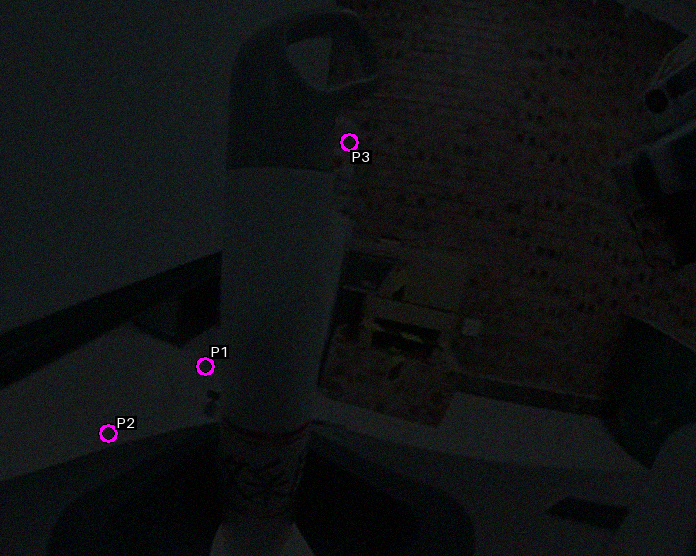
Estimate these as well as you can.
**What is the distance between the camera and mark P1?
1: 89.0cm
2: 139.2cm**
2: 139.2cm

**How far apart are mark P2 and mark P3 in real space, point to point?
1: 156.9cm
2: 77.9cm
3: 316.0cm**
1: 156.9cm

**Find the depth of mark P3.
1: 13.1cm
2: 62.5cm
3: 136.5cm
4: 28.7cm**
3: 136.5cm

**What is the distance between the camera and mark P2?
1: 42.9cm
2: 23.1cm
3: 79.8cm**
3: 79.8cm

